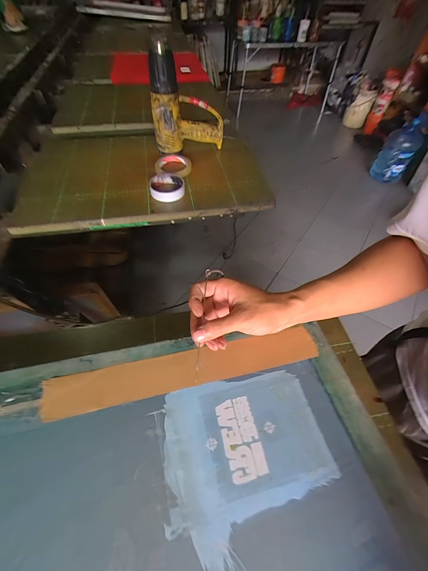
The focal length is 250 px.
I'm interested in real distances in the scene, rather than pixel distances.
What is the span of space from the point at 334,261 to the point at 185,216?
2099 mm

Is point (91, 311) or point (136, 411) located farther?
point (91, 311)

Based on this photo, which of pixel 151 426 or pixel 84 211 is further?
pixel 84 211

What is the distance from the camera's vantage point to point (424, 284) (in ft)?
1.19

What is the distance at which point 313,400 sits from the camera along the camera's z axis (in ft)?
1.03

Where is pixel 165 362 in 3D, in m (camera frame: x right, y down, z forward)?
(-0.062, 0.099, 0.321)

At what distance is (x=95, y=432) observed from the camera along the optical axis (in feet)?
0.89

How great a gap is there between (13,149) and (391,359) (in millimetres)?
1072

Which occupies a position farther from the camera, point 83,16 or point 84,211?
point 83,16

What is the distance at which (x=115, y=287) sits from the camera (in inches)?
53.70

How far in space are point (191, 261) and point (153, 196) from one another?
1.31 meters

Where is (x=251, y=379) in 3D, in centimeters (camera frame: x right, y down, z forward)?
(4.8, 12.0, 32.0)

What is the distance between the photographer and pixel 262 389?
31.5 centimetres

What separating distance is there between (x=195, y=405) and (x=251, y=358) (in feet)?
0.31

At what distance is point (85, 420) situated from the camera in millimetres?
274

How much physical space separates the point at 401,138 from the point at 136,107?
213.0 cm

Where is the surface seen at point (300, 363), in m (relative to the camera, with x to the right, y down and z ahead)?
(0.118, 0.106, 0.341)

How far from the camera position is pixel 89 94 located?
1.05 meters

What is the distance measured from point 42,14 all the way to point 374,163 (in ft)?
9.19

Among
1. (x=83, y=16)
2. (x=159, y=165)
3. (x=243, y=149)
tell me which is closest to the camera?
(x=159, y=165)

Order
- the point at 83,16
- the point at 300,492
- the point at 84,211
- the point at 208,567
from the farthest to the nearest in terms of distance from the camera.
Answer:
the point at 83,16, the point at 84,211, the point at 300,492, the point at 208,567

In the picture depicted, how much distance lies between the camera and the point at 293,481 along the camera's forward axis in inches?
10.26

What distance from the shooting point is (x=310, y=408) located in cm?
30.7
